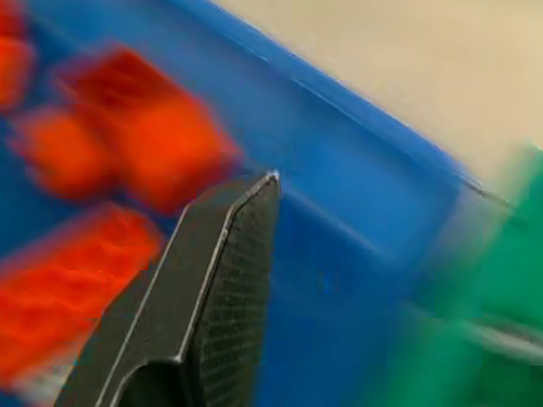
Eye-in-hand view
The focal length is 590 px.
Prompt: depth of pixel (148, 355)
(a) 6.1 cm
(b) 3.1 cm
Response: a

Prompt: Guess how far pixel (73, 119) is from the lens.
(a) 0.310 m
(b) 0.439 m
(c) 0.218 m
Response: c

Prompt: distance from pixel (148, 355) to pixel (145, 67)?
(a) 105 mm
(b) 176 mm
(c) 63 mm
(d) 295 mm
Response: b

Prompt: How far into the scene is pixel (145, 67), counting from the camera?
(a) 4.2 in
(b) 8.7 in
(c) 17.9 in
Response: b

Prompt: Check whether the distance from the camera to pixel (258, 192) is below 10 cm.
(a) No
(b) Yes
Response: b

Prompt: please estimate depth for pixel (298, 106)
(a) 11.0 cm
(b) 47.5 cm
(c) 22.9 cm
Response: c

